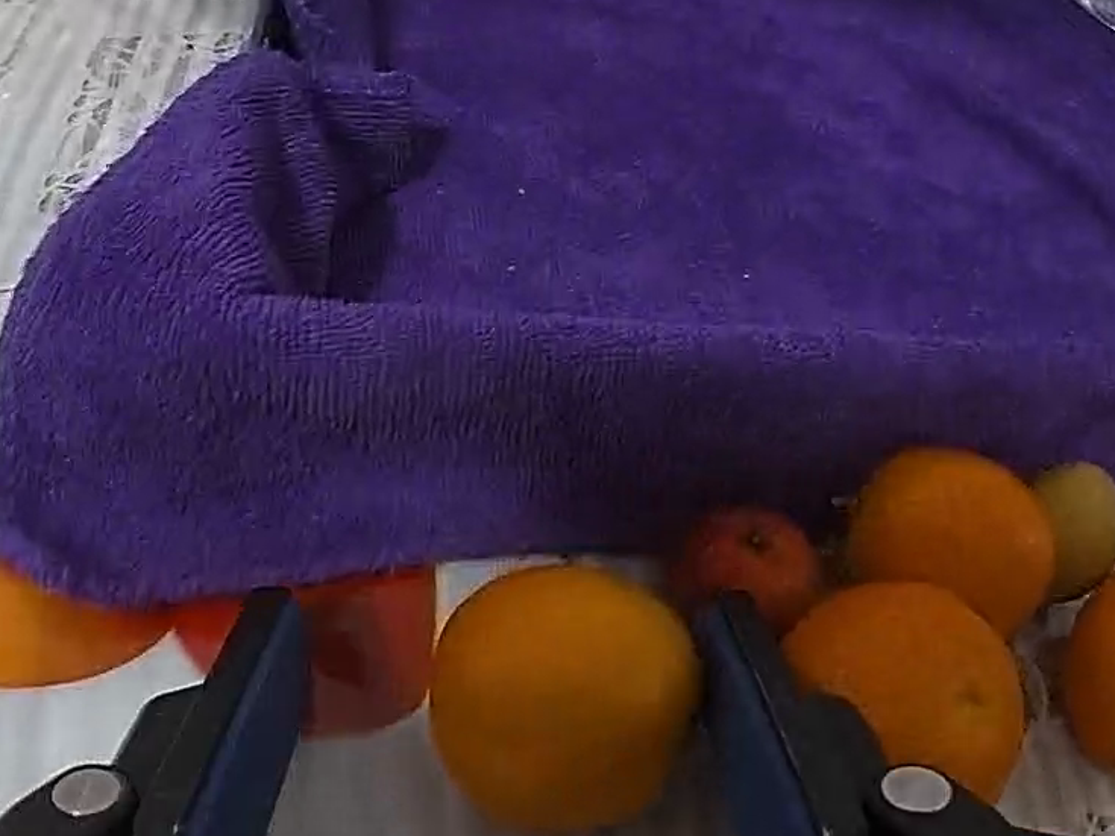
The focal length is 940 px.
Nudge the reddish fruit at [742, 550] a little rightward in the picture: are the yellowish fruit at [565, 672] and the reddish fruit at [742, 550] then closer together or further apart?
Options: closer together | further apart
further apart
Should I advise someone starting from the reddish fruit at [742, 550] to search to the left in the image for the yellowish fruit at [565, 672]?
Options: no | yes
yes
